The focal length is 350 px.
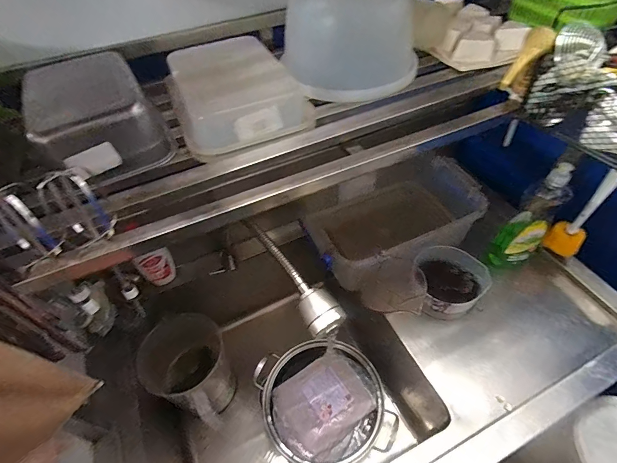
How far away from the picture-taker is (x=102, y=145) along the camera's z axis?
375 millimetres

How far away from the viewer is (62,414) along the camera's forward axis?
0.369m

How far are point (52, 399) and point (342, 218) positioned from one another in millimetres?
693

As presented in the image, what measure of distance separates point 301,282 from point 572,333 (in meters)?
0.596

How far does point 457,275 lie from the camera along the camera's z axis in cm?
73.2

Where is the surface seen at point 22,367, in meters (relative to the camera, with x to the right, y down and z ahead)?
(-0.273, 0.129, 0.333)

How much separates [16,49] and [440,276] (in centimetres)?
76.6

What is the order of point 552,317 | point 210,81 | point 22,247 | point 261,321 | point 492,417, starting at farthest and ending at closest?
point 261,321 → point 552,317 → point 492,417 → point 210,81 → point 22,247

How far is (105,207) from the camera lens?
1.195 feet

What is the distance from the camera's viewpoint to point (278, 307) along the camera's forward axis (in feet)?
3.397

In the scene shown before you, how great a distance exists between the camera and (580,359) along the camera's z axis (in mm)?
648

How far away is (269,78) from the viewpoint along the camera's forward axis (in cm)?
44.7

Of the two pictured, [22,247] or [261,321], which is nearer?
[22,247]

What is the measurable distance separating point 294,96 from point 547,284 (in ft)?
2.287

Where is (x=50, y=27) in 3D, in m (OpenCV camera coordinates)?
(-0.344, -0.272, 0.465)

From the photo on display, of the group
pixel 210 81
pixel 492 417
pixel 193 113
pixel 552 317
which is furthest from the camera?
pixel 552 317

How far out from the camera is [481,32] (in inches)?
21.74

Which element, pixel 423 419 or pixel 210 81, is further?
pixel 423 419

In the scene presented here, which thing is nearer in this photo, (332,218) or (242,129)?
(242,129)

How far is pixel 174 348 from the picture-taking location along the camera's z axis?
80.4cm

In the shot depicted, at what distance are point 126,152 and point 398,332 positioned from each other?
1.880 ft

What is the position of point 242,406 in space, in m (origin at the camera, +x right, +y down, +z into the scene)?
(-0.158, 0.416, 0.828)

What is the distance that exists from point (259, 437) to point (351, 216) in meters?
0.577
